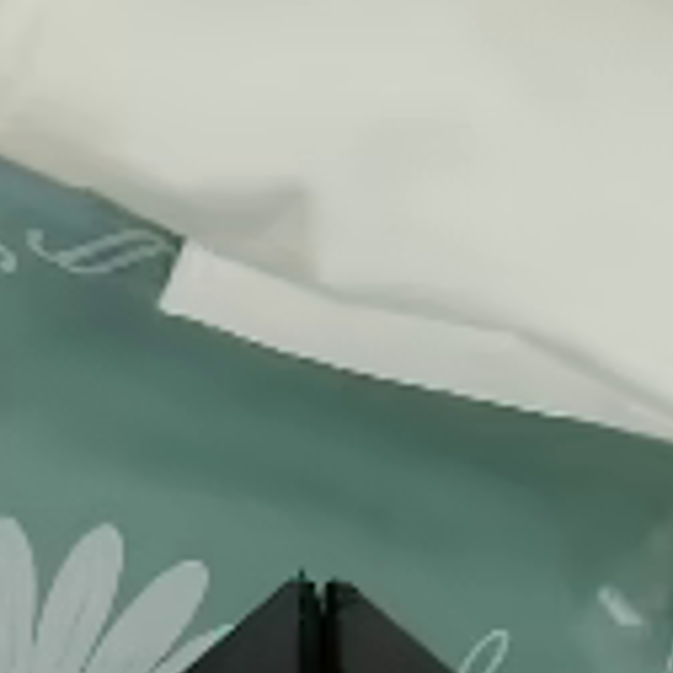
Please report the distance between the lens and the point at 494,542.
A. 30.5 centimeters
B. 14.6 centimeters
A.
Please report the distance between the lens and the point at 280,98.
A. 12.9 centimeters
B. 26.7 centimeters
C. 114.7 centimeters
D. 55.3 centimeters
B.
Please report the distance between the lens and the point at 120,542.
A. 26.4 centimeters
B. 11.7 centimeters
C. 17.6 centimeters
A.
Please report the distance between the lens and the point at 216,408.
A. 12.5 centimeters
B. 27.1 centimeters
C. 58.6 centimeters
B.
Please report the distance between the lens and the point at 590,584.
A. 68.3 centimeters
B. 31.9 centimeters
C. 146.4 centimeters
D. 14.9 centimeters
B.
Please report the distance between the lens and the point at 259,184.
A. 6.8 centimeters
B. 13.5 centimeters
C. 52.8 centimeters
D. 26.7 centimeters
D.
